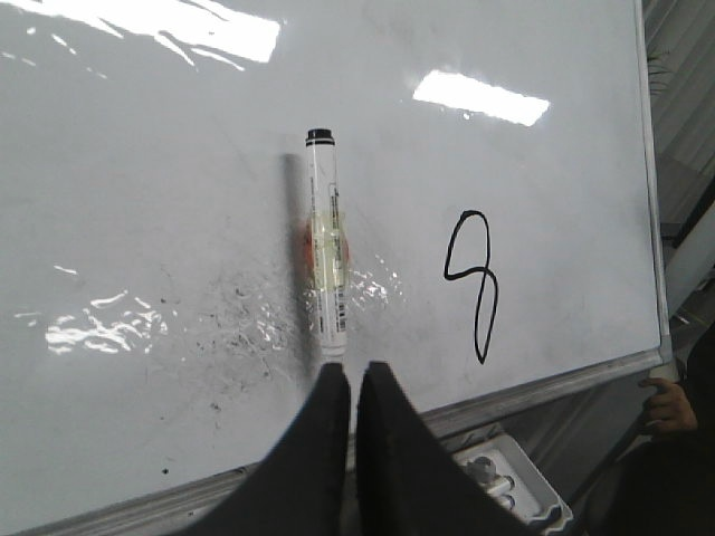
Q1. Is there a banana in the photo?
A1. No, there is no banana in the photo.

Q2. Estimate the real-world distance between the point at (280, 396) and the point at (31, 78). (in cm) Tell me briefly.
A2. 18 cm or so.

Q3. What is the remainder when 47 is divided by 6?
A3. The remainder is 5.

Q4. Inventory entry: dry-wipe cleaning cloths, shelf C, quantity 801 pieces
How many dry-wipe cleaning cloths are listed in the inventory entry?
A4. The entry lists 801 pieces.

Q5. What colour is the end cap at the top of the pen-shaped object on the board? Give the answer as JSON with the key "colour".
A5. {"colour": "black"}

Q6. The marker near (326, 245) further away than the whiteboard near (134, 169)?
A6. yes

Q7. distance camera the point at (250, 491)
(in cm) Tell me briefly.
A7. Estimated at 7 cm.

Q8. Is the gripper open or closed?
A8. The gripper looks closed or almost closed, with its dark fingers very near each other.

